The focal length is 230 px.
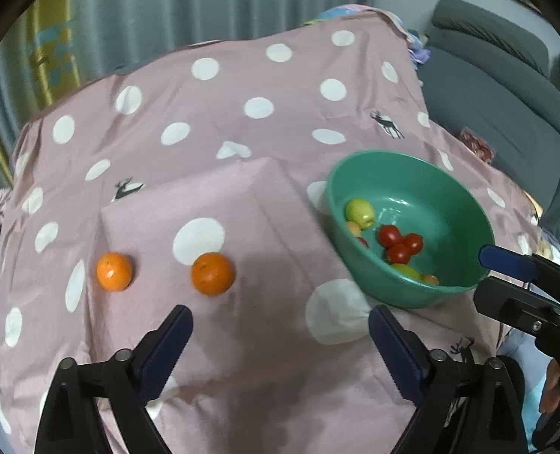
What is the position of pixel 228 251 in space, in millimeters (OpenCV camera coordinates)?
(-60, 29, 262)

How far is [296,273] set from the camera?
226 millimetres

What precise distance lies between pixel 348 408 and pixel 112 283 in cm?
26.4

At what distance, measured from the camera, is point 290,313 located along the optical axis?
0.683ft

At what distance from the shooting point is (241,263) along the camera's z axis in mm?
249

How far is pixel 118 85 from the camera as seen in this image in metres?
0.367

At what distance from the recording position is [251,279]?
0.773 ft

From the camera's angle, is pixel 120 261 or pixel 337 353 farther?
pixel 120 261

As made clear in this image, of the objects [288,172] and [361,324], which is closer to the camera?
[361,324]

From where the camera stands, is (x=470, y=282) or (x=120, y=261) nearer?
(x=470, y=282)

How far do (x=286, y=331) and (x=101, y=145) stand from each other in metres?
0.566

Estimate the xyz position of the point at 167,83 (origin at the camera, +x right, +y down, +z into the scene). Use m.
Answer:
(-0.269, -0.353, 0.430)

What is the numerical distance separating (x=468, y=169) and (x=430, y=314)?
0.527 meters

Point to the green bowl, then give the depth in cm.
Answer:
(452, 196), 24.8 cm

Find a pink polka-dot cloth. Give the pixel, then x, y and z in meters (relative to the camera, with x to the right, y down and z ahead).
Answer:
(246, 210), at (-0.043, -0.022, 0.295)

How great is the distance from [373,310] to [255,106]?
0.526 metres

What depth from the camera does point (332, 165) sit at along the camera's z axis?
375 mm

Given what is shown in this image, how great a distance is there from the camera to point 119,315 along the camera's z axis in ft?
0.660

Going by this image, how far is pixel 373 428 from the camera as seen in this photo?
127 mm
